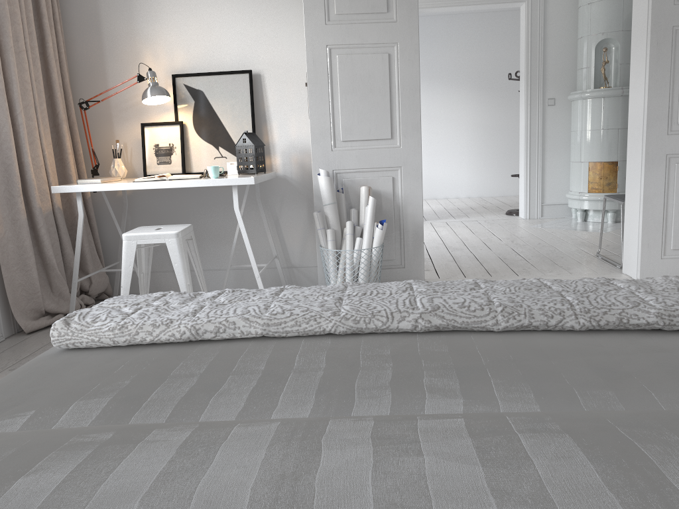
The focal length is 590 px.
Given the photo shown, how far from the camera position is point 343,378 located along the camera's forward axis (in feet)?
3.01

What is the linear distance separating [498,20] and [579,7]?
10.1ft

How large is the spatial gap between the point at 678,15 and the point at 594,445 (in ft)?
11.6

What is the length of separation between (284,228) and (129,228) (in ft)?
3.32

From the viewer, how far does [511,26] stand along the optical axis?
887 cm

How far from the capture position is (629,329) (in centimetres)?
110

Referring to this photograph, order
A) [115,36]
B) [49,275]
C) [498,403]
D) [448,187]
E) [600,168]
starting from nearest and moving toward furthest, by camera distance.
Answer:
1. [498,403]
2. [49,275]
3. [115,36]
4. [600,168]
5. [448,187]

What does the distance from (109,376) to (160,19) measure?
3120 mm

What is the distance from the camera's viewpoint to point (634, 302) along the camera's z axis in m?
1.10

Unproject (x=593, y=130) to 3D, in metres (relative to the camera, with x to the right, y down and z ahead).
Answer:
(2.54, -1.22, 5.90)

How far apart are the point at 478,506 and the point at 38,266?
130 inches

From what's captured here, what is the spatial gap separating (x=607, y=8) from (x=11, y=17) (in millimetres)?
5161

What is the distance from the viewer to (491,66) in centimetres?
900

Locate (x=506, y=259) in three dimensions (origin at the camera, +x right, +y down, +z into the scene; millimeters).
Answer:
(1278, 54, 4489)

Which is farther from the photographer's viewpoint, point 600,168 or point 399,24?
point 600,168

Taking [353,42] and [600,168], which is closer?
[353,42]

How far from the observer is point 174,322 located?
1148 mm

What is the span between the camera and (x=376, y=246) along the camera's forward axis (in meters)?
3.28

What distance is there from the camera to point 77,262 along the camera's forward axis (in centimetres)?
321

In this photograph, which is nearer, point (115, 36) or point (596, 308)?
point (596, 308)

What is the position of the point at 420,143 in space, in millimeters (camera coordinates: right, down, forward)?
(490, -658, 3547)

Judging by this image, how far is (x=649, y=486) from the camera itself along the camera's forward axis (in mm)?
504

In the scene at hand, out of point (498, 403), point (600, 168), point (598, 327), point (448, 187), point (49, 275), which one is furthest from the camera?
point (448, 187)
